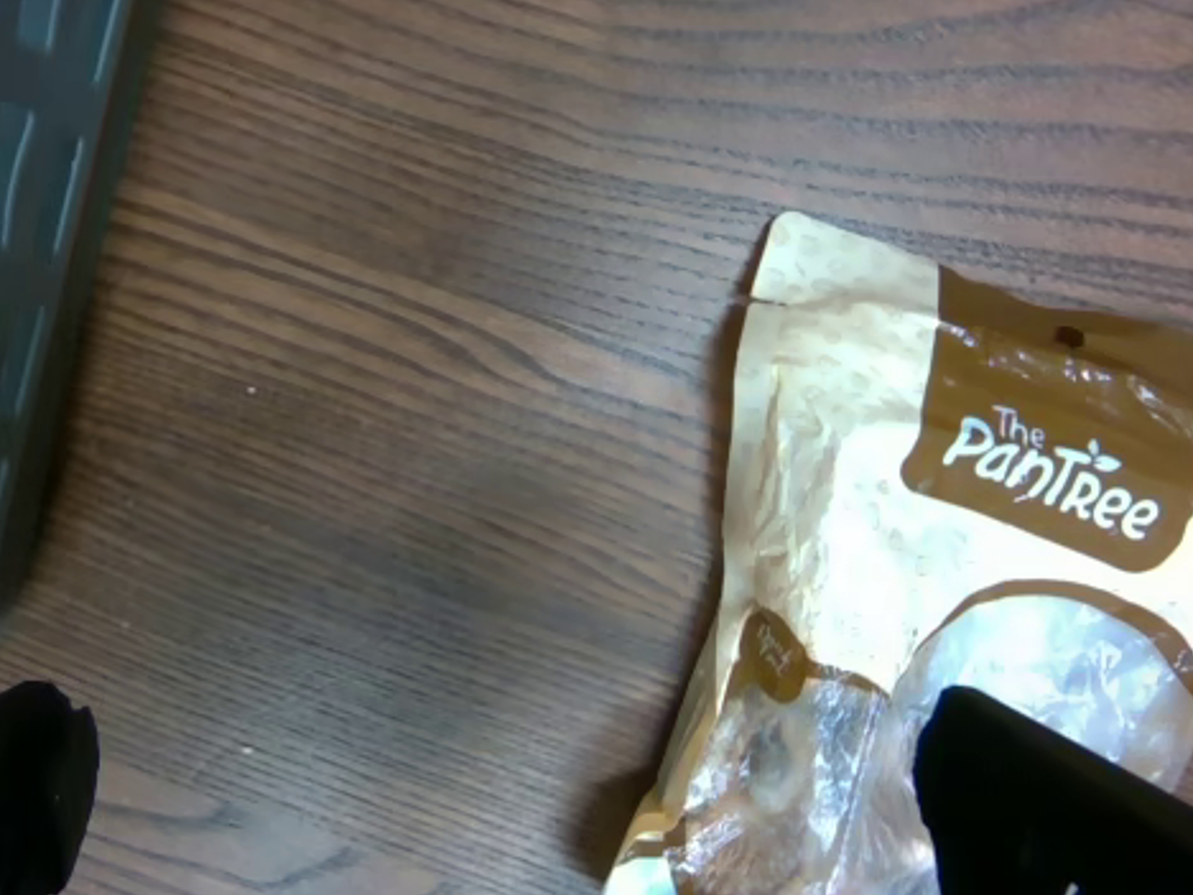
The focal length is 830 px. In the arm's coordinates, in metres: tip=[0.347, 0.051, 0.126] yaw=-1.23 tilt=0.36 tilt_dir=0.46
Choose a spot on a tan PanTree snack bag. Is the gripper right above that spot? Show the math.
Tan PanTree snack bag: pixel (1010, 503)
Where the gripper would land: (493, 513)
Offset right in the picture ≈ 0.123 m
Offset up in the picture ≈ 0.011 m
Picture right, in the arm's axes = (cos(yaw), sin(yaw)) = (cos(-1.23), sin(-1.23)) = (0.334, -0.942)
Picture up, in the arm's axes = (-sin(yaw), cos(yaw)) = (0.942, 0.334)
Move = offset right * picture right + offset up * picture up = 0.123 * (0.334, -0.942) + 0.011 * (0.942, 0.334) = (0.051, -0.112) m
New position = tip + move = (0.347, 0.051) + (0.051, -0.112) = (0.398, -0.061) m
Distance to move = sqrt(0.051^2 + (-0.112)^2) = 0.123 m
Lined up (within 0.02 m)? 0.123 >= 0.02, so no
